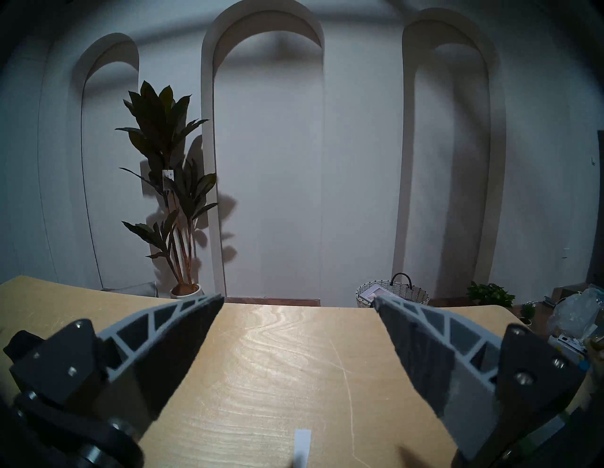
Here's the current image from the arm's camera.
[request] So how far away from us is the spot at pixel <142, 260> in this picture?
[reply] Around 1.9 meters.
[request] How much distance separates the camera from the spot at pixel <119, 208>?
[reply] Depth: 1.8 meters.
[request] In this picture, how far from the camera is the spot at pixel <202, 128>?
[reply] About 1.4 meters.
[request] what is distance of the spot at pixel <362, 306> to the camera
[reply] 1.2 meters.
